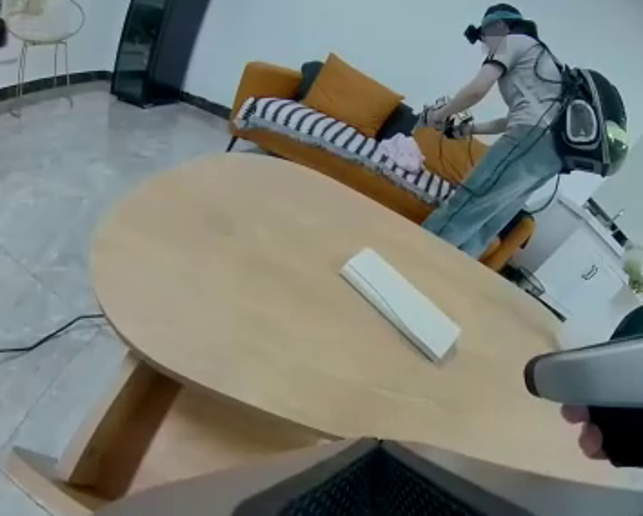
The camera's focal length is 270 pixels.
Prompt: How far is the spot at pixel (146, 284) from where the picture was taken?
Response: 0.232 m

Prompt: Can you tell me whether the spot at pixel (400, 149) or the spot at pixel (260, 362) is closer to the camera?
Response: The spot at pixel (260, 362)

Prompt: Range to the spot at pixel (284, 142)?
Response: 1.379 m

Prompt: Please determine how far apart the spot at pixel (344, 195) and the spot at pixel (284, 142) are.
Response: 0.977 m

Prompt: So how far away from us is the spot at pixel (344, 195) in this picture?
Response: 0.544 m

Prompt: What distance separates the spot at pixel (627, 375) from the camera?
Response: 0.058 m

